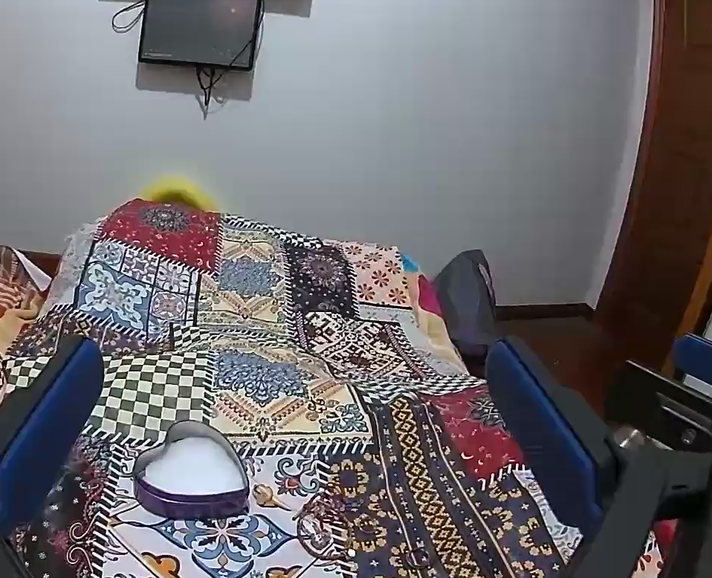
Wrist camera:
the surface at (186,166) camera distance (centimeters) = 151
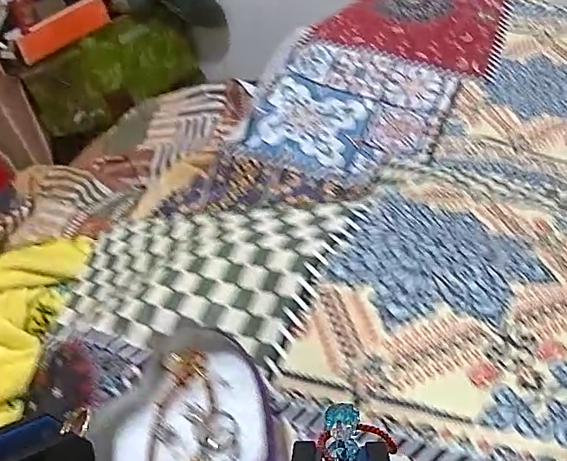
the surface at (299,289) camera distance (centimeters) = 31
